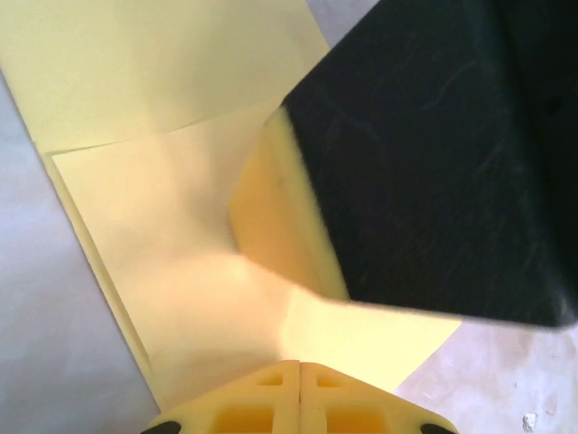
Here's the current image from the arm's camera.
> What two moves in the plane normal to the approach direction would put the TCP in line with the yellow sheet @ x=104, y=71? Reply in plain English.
Approximately 4.7 centimeters left and 6.8 centimeters up.
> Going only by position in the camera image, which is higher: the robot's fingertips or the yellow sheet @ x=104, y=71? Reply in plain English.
In the camera image, the yellow sheet @ x=104, y=71 appears higher than the robot's fingertips.
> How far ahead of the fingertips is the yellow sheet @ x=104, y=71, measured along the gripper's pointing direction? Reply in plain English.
About 3.1 centimeters along the axis.
